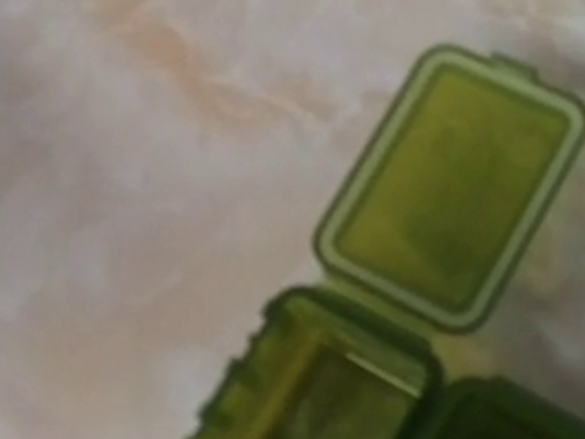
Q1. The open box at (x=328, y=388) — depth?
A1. It's roughly 15.7 cm from the lens.

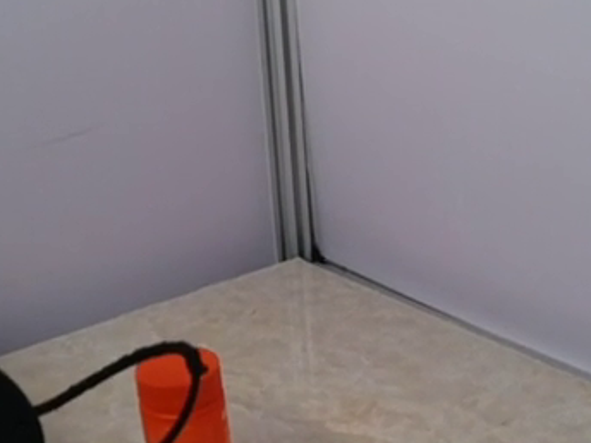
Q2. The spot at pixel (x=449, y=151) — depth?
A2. It's roughly 79.5 cm from the lens.

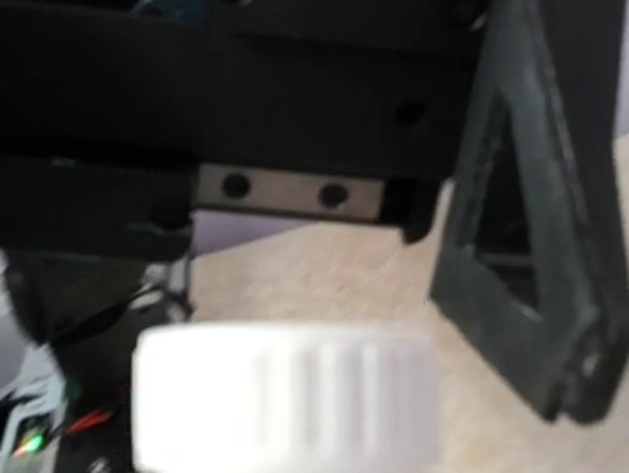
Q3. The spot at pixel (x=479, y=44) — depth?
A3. It's roughly 15.9 cm from the lens.

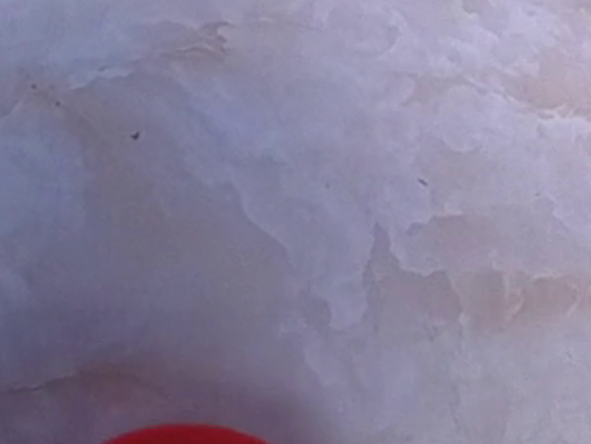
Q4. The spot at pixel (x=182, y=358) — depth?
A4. It's roughly 11.7 cm from the lens.

